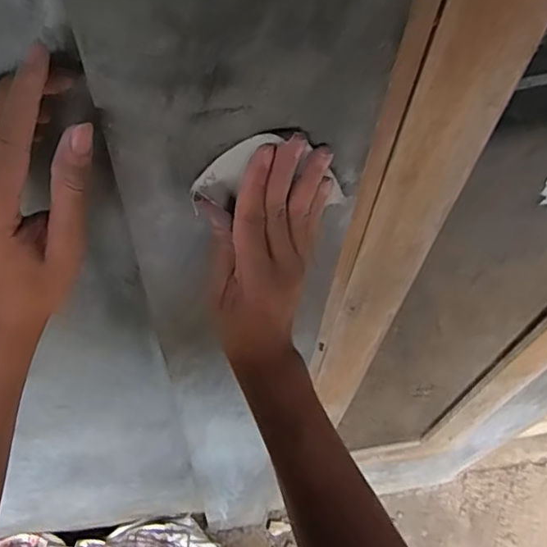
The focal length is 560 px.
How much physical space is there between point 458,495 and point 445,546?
15.9 cm

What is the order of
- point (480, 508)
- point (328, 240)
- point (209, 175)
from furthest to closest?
point (480, 508) → point (328, 240) → point (209, 175)

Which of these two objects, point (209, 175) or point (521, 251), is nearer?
point (209, 175)

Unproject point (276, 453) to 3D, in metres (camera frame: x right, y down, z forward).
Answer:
(0.000, 0.134, 0.429)

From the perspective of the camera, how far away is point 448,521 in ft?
6.131

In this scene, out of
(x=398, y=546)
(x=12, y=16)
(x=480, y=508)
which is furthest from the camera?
(x=480, y=508)

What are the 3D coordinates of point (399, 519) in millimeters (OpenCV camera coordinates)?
(376, 760, 1857)

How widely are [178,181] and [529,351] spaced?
29.79 inches

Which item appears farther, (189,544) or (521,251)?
(521,251)

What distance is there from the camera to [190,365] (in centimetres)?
62.5

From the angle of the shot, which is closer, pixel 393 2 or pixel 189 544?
pixel 393 2

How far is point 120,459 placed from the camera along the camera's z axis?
0.967m

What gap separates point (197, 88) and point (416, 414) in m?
2.043

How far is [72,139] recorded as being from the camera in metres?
0.277

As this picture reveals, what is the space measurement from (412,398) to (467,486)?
1.208 feet

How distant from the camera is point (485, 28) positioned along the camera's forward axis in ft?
1.173

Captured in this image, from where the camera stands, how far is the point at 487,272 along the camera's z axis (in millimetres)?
2009

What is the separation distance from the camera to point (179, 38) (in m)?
0.269

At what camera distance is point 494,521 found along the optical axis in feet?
6.135

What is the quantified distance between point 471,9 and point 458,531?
1822mm

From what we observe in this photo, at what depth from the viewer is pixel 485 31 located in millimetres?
361

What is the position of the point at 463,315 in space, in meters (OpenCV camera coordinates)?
(0.644, 0.141, 2.086)

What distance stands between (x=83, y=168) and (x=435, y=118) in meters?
0.263
